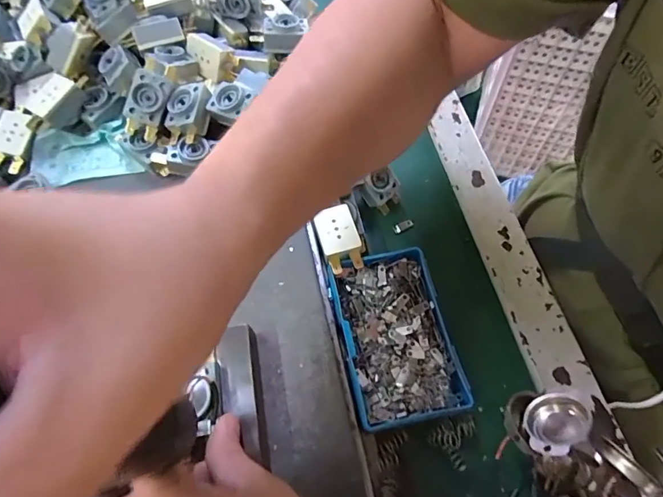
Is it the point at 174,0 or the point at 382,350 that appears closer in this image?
the point at 382,350

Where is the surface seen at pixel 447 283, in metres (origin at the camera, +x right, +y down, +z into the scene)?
(0.087, 0.026, 0.331)

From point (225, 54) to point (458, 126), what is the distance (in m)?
0.21

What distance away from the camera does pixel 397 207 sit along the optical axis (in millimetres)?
366

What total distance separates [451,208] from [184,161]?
0.22 meters

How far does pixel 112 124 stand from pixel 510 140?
3.163 feet

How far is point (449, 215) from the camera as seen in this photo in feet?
1.20

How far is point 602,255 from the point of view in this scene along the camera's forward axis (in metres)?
0.33

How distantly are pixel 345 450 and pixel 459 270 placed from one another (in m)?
0.16

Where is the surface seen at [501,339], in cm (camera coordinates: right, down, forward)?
(12.2, 6.5, 31.4)

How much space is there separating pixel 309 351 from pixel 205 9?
0.992ft

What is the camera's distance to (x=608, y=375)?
30.9cm

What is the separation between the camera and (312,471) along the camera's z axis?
0.26 metres

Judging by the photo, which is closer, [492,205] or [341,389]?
[341,389]

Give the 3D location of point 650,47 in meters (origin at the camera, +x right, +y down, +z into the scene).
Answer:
(0.164, -0.103, 0.223)

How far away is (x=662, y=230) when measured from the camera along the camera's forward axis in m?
0.25

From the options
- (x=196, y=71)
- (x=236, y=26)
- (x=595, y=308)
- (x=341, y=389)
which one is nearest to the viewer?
(x=341, y=389)

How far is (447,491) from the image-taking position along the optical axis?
0.28 m

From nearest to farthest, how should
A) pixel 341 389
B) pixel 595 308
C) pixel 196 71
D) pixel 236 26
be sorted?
pixel 341 389 < pixel 595 308 < pixel 196 71 < pixel 236 26

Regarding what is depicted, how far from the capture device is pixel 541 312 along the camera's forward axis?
31.9cm

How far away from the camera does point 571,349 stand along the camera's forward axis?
1.004ft

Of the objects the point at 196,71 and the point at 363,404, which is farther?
the point at 196,71

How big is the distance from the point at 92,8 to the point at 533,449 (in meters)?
0.45
